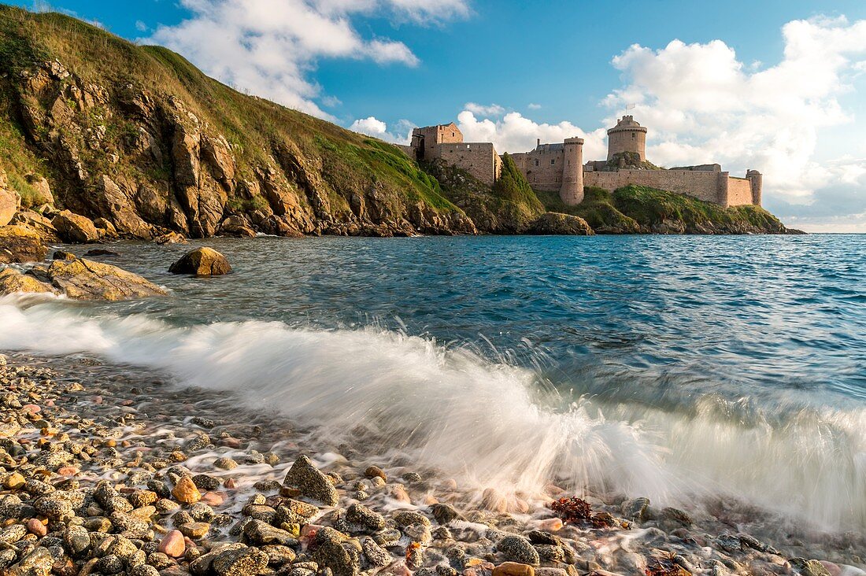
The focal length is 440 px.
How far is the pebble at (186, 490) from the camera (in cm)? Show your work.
Edges: (179, 479), (194, 503)
True size ≈ 20.9 cm
Size in pixels = √((194 − 179)² + (503 − 479)²) = 28 px
Depth = focal length × true size / size in pixels = 440 × 20.9 / 28 = 328.4 cm
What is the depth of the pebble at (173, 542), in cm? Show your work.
Edges: (174, 529), (174, 557)
True size ≈ 16.5 cm
Size in pixels = 557 − 529 = 28 px
Depth = focal length × true size / size in pixels = 440 × 16.5 / 28 = 259.3 cm
